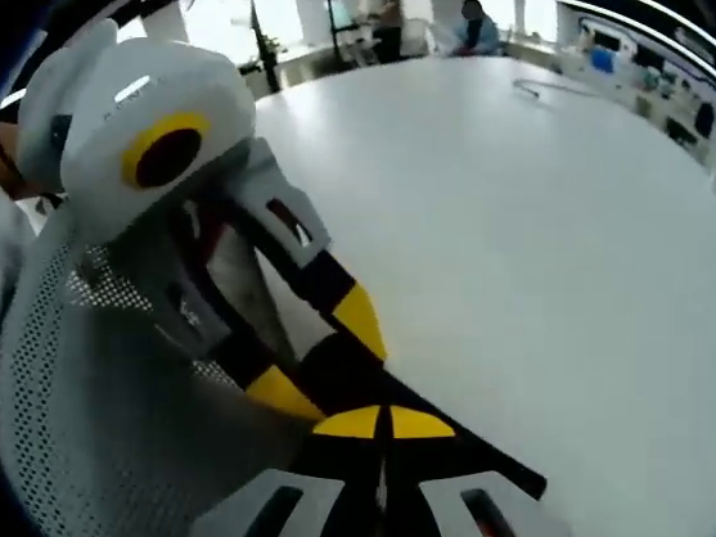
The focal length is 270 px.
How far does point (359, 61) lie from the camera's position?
5.534 ft

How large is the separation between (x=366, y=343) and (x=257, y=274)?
0.116 metres

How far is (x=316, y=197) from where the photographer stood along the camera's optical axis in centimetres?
26.0

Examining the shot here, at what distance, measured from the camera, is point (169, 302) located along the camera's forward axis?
0.311 ft

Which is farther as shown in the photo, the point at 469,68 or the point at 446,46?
the point at 446,46

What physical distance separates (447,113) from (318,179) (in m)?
0.245

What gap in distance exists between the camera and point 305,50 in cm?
177.1

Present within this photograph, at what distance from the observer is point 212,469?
11.7cm

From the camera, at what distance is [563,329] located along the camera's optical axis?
5.43 inches

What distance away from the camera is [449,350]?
0.149 metres

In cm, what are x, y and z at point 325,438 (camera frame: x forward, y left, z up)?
(7.4, 1.1, -5.4)

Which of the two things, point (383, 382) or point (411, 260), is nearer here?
point (383, 382)

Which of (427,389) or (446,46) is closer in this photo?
(427,389)

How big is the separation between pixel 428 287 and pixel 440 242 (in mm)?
42

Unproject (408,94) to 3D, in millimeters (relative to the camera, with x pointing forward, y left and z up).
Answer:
(441, -89, 338)

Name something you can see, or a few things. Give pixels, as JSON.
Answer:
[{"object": "remote control", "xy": [501, 461]}]

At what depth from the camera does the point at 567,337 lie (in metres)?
0.134

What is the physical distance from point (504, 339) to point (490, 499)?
12.0cm
